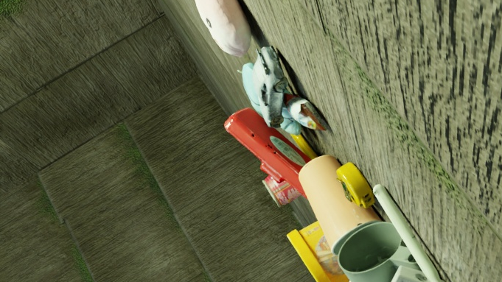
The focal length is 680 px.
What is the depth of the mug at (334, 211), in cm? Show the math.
Edge pixels: (306, 163), (354, 230)
Real size ~ 11.0 cm
Size in pixels = sqrt((354 - 306)**2 + (230 - 163)**2) = 82 px
Distance from the camera = focal length * real size / size in pixels = 680 * 11.0 / 82 = 91.2 cm
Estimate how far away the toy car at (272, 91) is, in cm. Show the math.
Edge pixels: (261, 47), (280, 125)
Real size ~ 10.3 cm
Size in pixels = sqrt((280 - 261)**2 + (125 - 47)**2) = 80 px
Distance from the camera = focal length * real size / size in pixels = 680 * 10.3 / 80 = 87.6 cm
